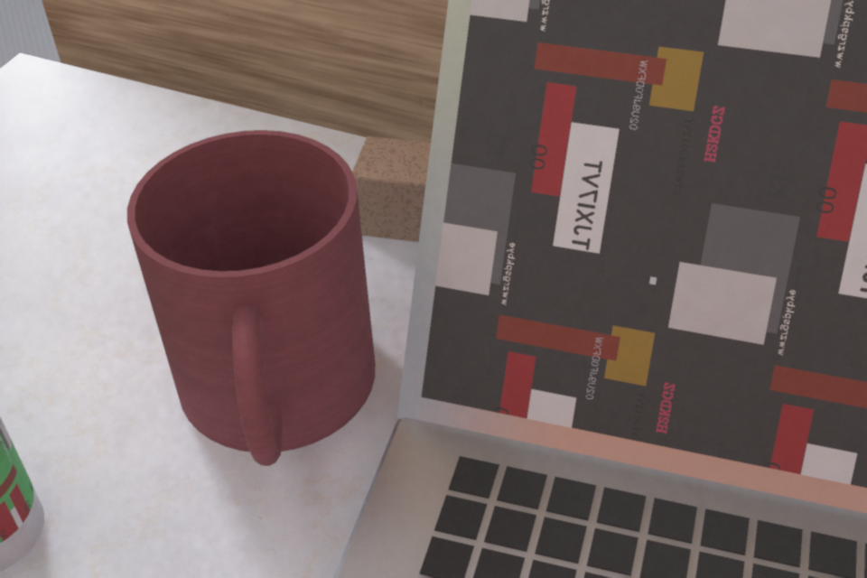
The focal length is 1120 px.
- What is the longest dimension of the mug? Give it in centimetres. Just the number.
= 13.0
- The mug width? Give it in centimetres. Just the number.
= 8.3
